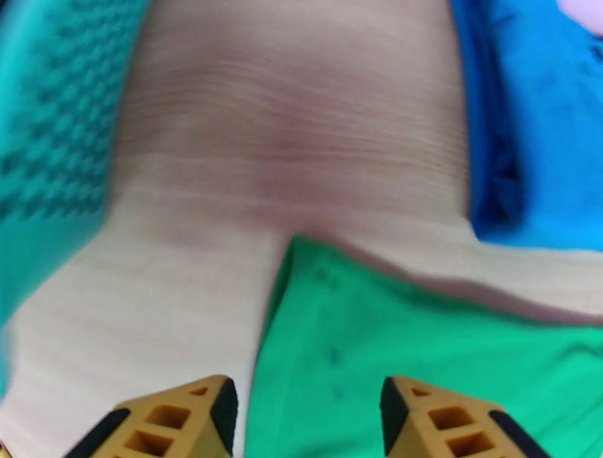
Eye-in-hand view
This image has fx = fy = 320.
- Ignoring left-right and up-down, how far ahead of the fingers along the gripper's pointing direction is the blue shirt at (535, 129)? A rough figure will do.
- That'd be 0.05 m.
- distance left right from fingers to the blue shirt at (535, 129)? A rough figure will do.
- From here, 0.09 m to the right.
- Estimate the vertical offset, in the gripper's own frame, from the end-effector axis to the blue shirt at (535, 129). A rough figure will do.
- Nudge it 0.08 m up.
